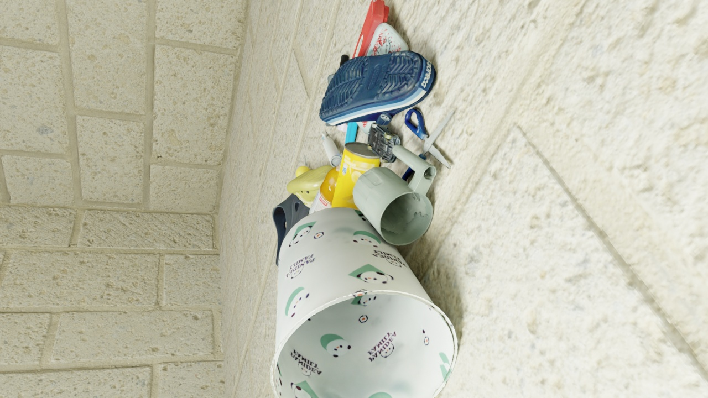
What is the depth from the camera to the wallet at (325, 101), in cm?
115.7
